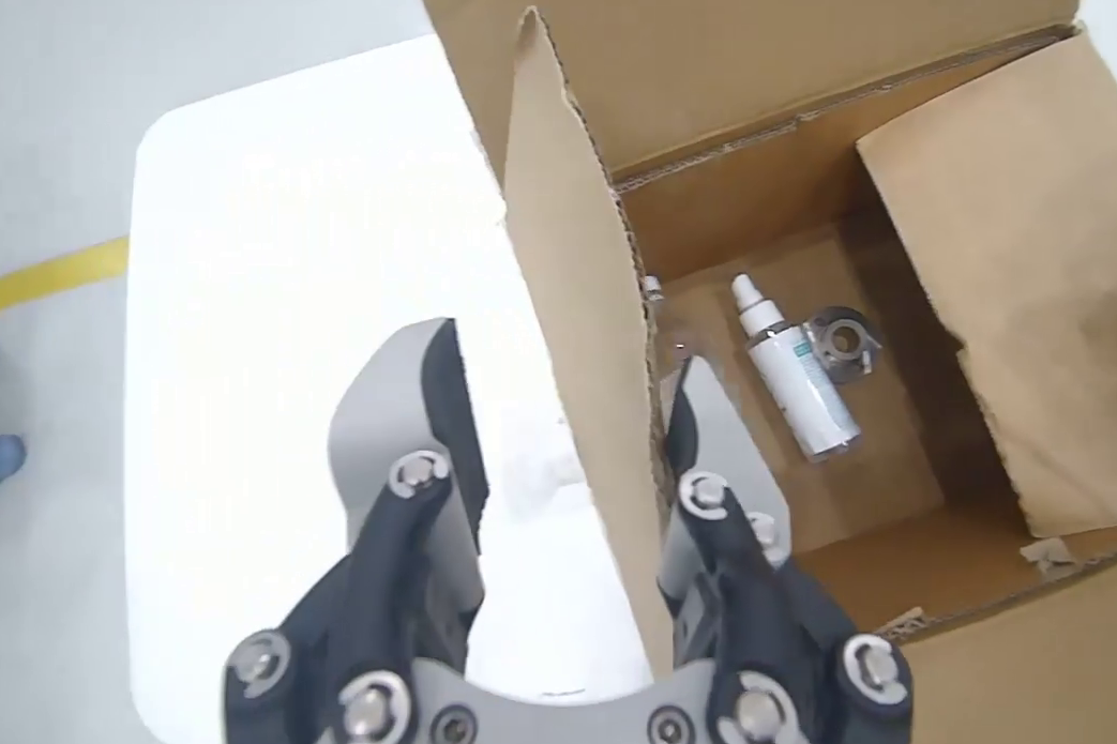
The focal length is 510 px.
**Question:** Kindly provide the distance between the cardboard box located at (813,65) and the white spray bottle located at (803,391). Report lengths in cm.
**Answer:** The distance is about 18.1cm.

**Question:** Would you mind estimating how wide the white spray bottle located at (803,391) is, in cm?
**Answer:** Around 3.5cm across.

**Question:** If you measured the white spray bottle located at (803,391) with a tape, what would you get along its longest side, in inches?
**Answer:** Around 5.1in, longest side.

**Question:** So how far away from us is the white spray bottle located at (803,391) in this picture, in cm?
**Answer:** The depth is 31.9cm.

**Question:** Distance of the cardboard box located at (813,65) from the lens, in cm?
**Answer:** It's 22.7cm away.

